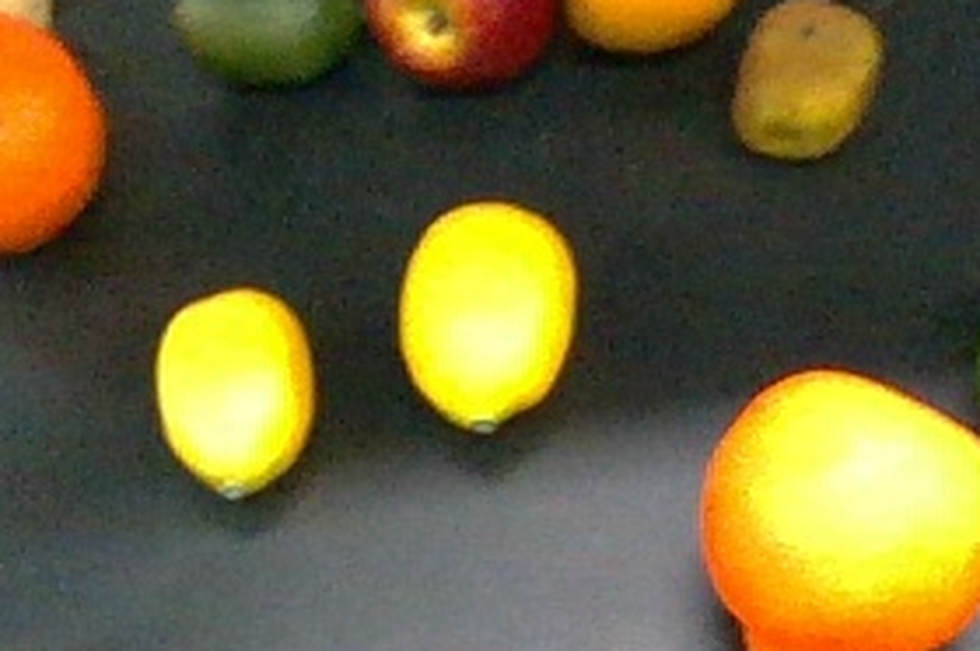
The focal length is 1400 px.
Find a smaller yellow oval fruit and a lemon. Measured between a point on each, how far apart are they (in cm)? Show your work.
Smaller yellow oval fruit: at (236, 372), depth ≈ 50.4 cm
Lemon: at (491, 292), depth ≈ 50.2 cm
Difference across the image ≈ 9.7 cm
Depth difference = 50.4 - 50.2 = 0.2 cm
Straight-line distance = √(difference across the image² + depth difference²) = √(9.7² + 0.2²) = 9.7 cm
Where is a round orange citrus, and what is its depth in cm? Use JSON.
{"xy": [855, 505], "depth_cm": 41.6}
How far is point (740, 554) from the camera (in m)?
0.432
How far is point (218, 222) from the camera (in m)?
0.592
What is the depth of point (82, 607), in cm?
50.9
